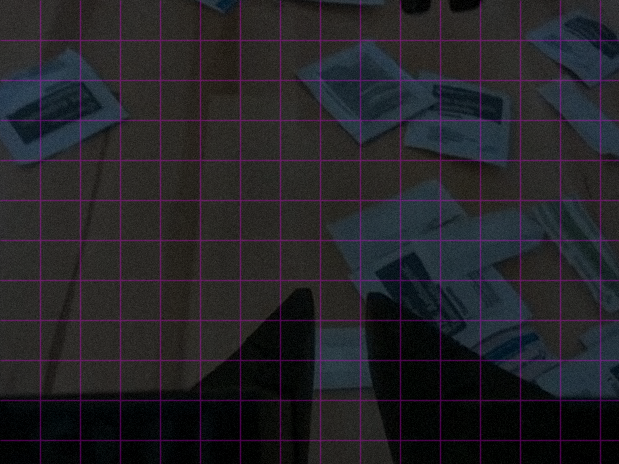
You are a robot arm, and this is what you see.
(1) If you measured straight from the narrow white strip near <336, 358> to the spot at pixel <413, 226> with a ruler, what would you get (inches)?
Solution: 2.6 inches
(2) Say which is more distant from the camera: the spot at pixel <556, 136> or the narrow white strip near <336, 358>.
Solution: The spot at pixel <556, 136>
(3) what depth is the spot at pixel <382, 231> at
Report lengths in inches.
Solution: 7.0 inches
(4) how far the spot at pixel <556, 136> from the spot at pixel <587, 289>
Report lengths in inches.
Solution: 3.3 inches
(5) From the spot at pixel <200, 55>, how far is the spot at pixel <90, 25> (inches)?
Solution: 2.5 inches
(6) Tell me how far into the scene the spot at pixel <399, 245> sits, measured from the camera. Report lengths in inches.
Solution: 6.9 inches
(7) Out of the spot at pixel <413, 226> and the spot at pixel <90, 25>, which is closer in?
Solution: The spot at pixel <413, 226>
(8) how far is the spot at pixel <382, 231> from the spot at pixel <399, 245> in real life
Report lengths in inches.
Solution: 0.4 inches
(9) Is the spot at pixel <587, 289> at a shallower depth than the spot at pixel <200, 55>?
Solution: Yes
